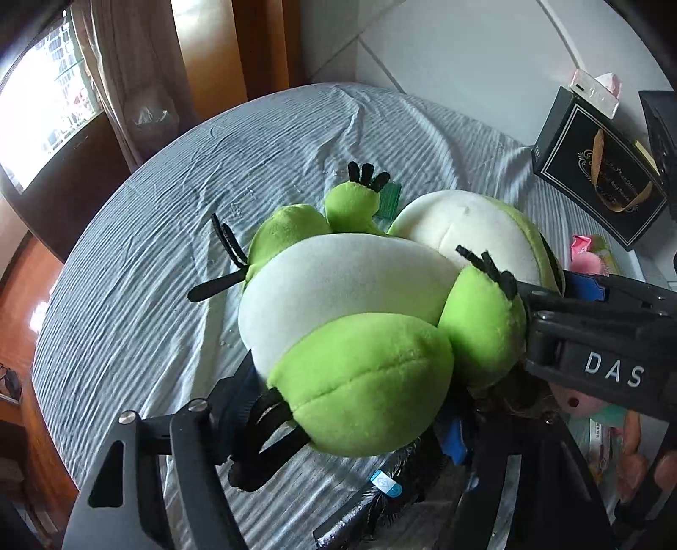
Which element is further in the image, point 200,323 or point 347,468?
point 200,323

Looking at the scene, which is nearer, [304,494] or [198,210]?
[304,494]

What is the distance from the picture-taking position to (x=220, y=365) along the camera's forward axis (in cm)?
19.2

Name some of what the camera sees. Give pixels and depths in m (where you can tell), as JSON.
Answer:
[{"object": "black gift bag", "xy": [601, 169]}, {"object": "striped bed sheet", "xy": [148, 254], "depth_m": 0.245}]

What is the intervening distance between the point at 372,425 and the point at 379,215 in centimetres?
21.3

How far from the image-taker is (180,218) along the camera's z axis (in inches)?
10.67

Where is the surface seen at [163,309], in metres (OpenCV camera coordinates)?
(-0.172, 0.024, 0.214)

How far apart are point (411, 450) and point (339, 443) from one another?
0.345 feet

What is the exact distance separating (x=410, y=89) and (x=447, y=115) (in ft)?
0.403

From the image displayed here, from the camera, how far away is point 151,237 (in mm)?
258

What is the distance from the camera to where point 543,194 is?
313 millimetres

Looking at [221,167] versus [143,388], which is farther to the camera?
[221,167]

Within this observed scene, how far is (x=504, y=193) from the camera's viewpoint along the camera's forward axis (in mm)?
300

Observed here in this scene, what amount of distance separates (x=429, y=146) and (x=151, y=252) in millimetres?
415

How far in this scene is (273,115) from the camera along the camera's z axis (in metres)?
0.390

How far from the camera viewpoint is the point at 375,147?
334mm

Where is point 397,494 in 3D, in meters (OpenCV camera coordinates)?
(0.039, 0.137, 0.126)

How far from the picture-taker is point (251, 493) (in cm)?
14.2
